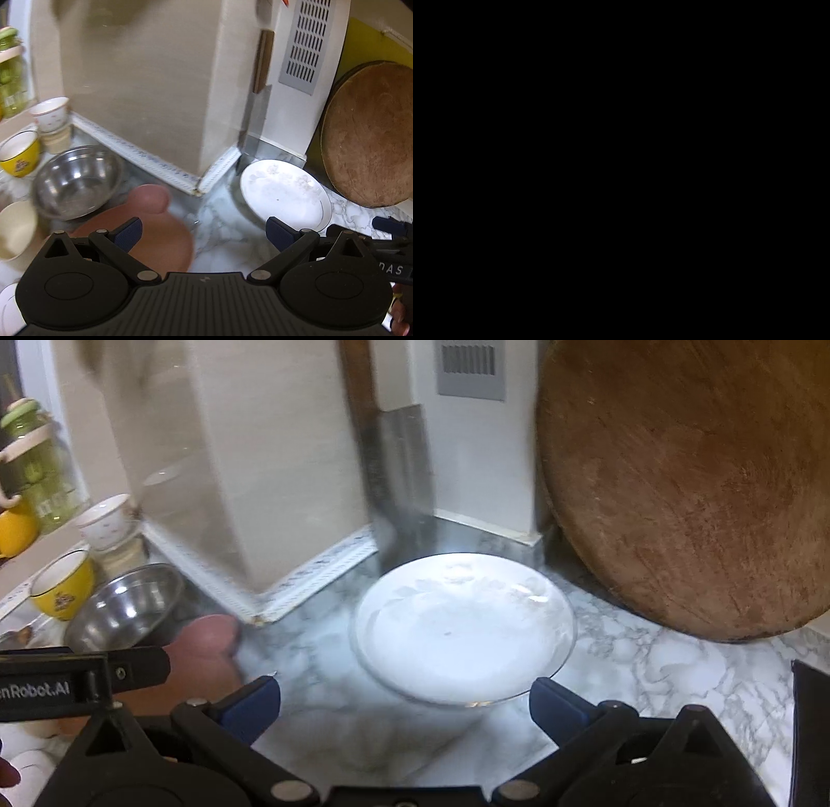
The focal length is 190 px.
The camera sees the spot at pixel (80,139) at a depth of 17 inches.
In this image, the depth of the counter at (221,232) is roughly 12 inches.
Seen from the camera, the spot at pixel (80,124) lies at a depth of 16 inches.
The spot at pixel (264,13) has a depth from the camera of 9 inches.
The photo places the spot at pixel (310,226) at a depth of 13 inches.
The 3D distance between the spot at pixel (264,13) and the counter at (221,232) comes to 15 inches.
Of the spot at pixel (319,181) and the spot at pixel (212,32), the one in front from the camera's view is the spot at pixel (212,32).
